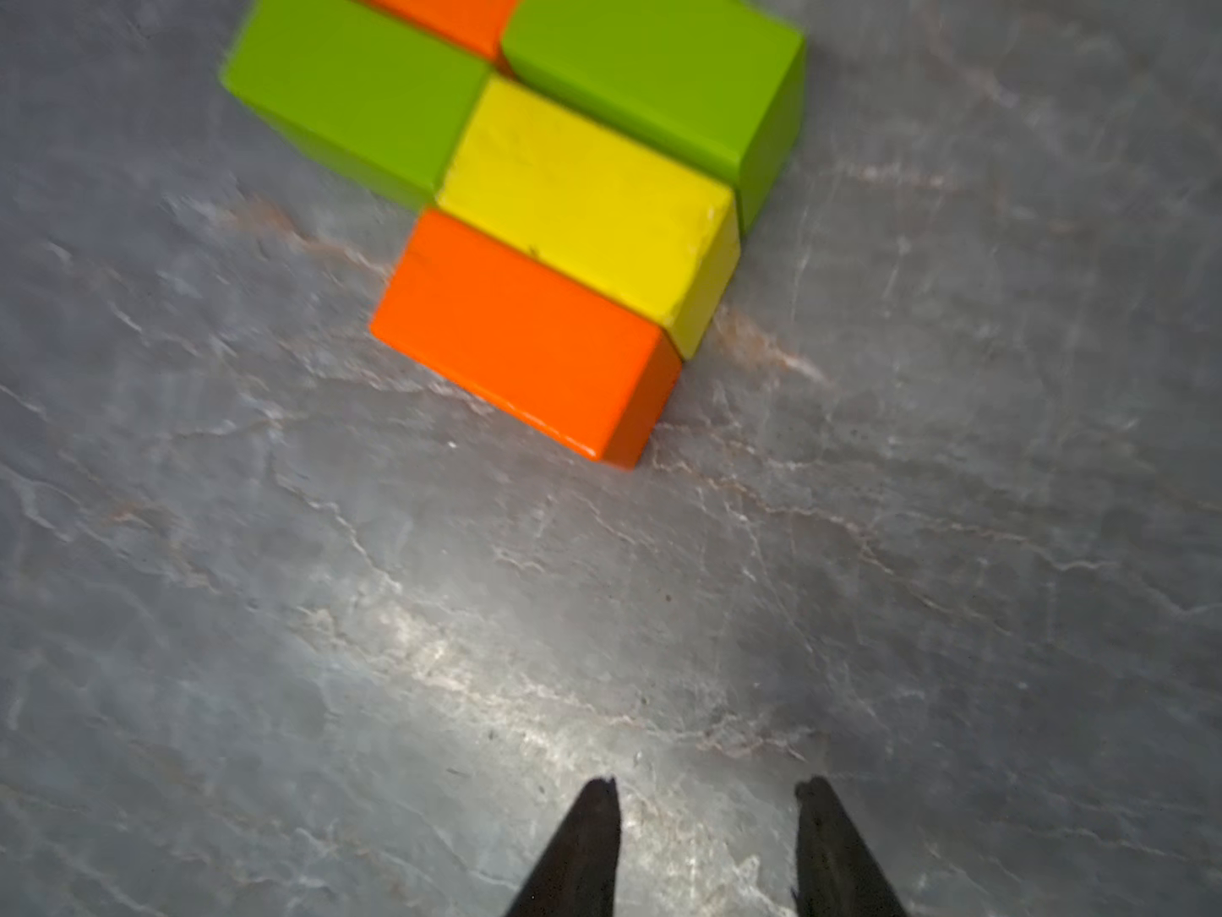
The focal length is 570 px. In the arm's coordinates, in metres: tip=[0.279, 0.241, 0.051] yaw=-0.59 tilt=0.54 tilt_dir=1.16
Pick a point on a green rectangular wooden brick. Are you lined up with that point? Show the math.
Green rectangular wooden brick: at (687, 72)
Going straight down, the gripper lands at: (720, 727)
Offset right in the picture ≈ -0.006 m
Offset up in the picture ≈ 0.133 m
Picture right, in the arm's axes = (cos(yaw), sin(yaw)) = (cos(-0.59), sin(-0.59)) = (0.831, -0.556)
Picture up, in the arm's axes = (-sin(yaw), cos(yaw)) = (0.556, 0.831)
Move = offset right × picture right + offset up × picture up = -0.006 × (0.831, -0.556) + 0.133 × (0.556, 0.831) = (0.069, 0.114) m
Target = tip + move = (0.279, 0.241) + (0.069, 0.114) = (0.348, 0.355) m
Distance to move = √(0.069² + 0.114²) = 0.133 m
Lined up (within 0.02 m)? 0.133 ≥ 0.02, so no
